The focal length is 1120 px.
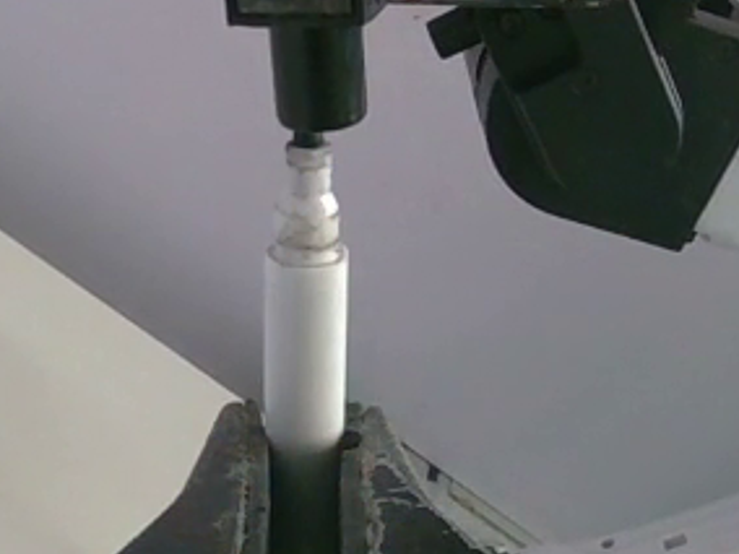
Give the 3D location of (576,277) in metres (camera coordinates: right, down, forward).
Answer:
(0.127, 0.000, 0.699)

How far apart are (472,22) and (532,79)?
2.2 centimetres

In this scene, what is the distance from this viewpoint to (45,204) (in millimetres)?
709

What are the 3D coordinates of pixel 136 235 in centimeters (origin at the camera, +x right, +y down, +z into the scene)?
(-15.0, -2.7, 71.4)

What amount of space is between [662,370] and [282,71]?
0.649 metres

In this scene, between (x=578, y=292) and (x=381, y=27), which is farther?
(x=578, y=292)

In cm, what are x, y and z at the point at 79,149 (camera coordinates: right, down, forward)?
(-18.2, -7.9, 69.3)

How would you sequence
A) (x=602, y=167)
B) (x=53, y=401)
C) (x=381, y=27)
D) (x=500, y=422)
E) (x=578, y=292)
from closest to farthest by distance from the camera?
1. (x=602, y=167)
2. (x=53, y=401)
3. (x=381, y=27)
4. (x=578, y=292)
5. (x=500, y=422)

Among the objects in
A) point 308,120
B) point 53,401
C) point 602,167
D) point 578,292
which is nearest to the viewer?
point 308,120

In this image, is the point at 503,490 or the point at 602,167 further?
the point at 503,490

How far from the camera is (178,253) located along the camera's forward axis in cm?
71.6

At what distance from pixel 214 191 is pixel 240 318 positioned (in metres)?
0.089

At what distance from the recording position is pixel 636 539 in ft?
1.407

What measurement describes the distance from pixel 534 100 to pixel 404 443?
52.2cm

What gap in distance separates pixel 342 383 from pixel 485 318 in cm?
60.1

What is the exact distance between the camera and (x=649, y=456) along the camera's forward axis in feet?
2.453

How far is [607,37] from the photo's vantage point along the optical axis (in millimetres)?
258

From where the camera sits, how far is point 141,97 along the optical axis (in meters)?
0.675

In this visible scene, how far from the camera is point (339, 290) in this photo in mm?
118

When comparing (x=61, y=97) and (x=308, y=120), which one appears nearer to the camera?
(x=308, y=120)

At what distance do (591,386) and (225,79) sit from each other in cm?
30.5

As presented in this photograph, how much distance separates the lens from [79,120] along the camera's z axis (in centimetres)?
68.5

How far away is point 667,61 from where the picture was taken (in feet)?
0.894
